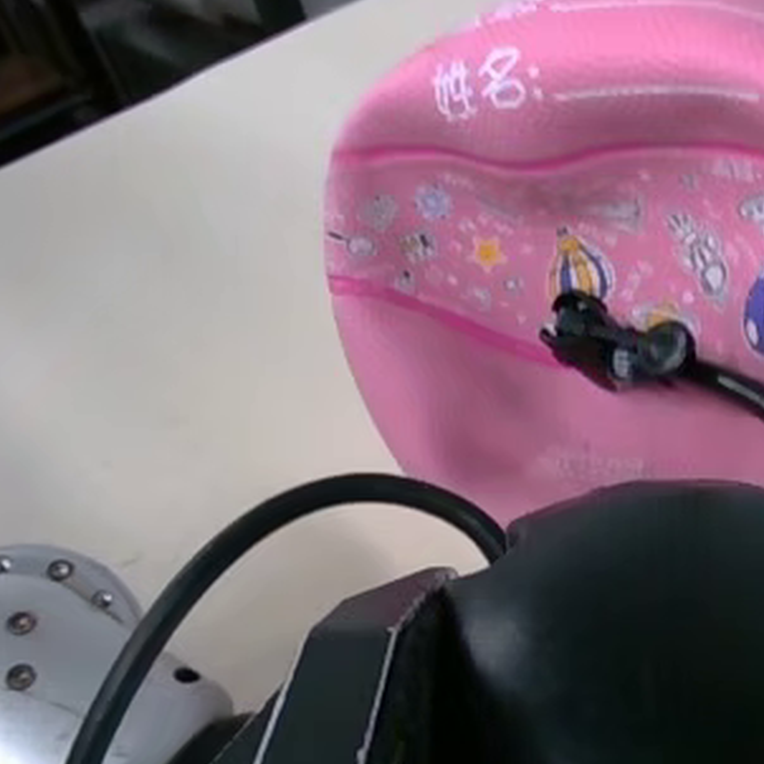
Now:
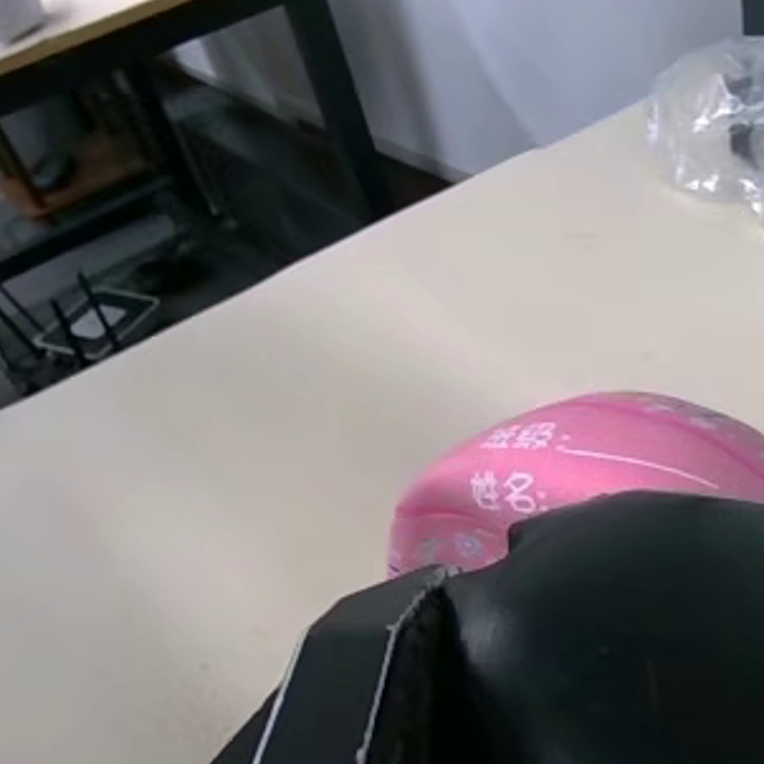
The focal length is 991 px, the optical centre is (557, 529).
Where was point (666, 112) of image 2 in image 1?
out of view
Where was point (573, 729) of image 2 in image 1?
on the gripper
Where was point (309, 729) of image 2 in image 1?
on the gripper
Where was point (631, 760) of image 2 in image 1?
on the gripper
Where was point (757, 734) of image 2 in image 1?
on the gripper
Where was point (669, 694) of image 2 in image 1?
on the gripper
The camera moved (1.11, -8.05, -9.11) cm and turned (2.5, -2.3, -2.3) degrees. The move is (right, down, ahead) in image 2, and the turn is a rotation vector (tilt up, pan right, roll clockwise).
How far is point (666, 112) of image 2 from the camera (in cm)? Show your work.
Same point in image 1: out of view, so can't triangulate
Depth by eye: about 73.1 cm
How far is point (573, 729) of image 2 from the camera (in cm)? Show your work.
Same point in image 1: it moves with the camera, so can't triangulate
Depth by eye: about 7.5 cm
